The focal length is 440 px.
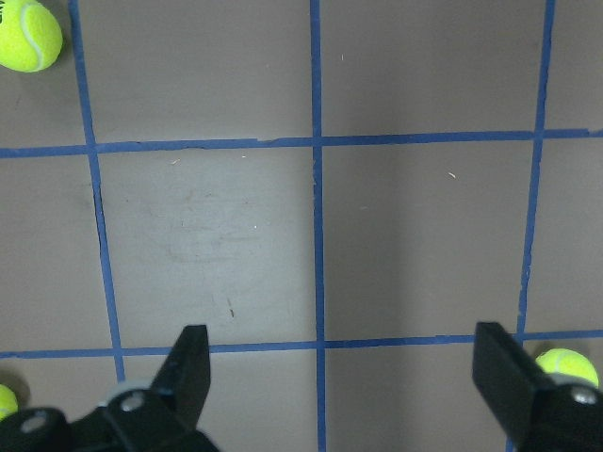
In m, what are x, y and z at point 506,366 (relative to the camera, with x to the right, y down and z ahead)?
(0.053, 0.039, 0.119)

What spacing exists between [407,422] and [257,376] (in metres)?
0.202

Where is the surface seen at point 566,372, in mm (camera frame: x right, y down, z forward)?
(299, 172, 510)

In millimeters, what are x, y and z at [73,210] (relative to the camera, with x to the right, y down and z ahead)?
(-263, -15, 490)

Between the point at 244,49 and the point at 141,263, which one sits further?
the point at 141,263

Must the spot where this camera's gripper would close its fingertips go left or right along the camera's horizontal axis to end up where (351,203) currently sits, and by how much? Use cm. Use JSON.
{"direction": "right", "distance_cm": 3.7}

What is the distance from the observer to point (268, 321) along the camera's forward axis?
0.528 metres

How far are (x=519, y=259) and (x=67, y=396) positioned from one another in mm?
574

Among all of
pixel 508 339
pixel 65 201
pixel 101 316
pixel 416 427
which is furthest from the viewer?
pixel 416 427

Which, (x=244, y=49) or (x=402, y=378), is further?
(x=402, y=378)

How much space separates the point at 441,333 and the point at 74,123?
48.2cm

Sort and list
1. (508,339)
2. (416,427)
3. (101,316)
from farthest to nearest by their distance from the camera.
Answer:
(416,427), (101,316), (508,339)

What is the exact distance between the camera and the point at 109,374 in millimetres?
538

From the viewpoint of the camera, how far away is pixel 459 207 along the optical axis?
502mm

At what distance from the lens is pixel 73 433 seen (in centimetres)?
9.7

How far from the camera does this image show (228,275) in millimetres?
513

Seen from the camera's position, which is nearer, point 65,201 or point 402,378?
point 65,201

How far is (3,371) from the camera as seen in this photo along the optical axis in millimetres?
533

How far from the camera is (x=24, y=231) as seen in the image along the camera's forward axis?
0.494m

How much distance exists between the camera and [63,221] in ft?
1.617

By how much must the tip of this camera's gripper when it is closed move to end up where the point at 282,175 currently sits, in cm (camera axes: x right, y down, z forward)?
(-4.1, -9.2, 32.9)

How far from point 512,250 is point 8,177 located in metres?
0.573

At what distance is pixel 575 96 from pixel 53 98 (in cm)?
55.8

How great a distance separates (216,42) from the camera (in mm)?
454

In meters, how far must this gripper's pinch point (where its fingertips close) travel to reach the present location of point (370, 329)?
0.390

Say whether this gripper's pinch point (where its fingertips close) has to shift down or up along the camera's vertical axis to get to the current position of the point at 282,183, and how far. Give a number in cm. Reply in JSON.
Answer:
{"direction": "up", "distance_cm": 8.4}

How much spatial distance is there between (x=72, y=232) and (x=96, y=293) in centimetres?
7.6
